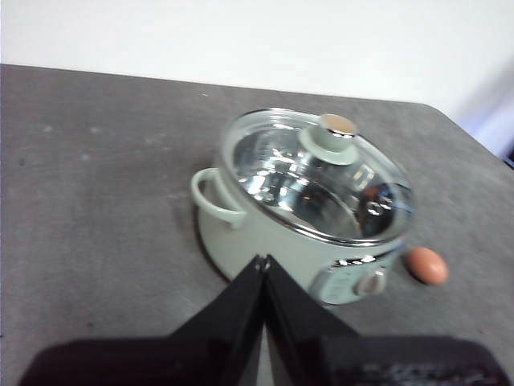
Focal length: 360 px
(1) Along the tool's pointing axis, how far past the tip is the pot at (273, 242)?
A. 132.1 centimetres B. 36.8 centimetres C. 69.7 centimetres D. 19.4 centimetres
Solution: D
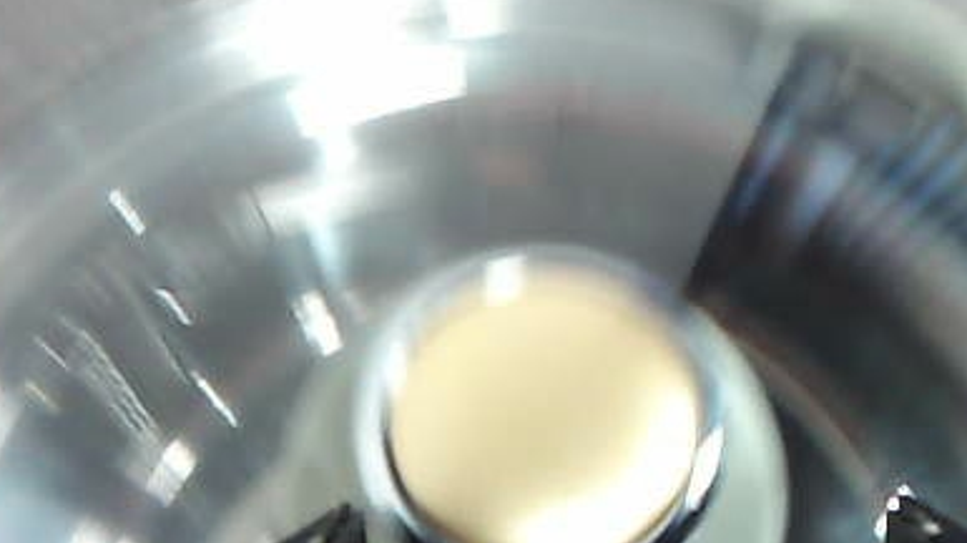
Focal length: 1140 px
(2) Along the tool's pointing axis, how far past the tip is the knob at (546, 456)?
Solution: 1.1 centimetres
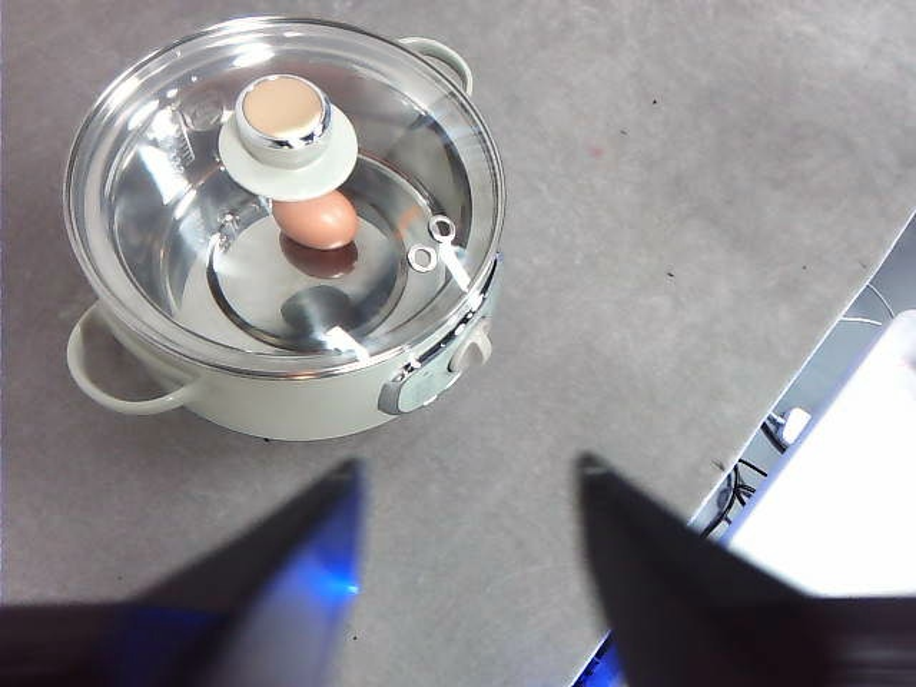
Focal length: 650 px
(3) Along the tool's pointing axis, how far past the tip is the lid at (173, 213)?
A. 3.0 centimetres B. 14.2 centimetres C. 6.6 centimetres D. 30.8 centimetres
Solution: D
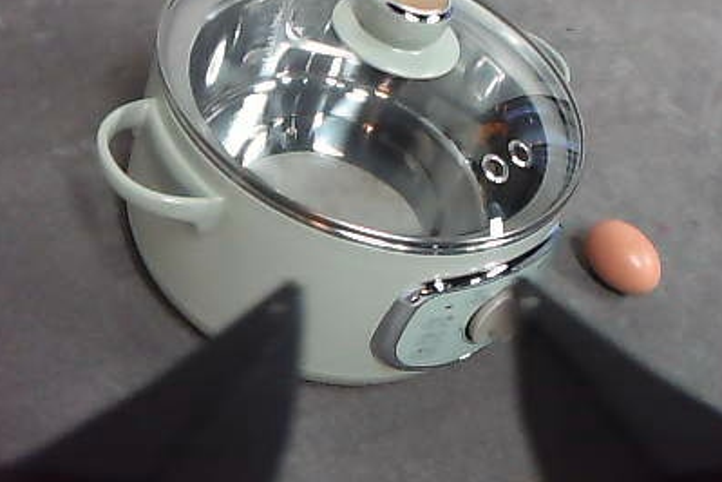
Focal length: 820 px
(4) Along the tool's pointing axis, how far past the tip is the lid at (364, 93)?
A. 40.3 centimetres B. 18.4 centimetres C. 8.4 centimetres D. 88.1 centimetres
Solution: A
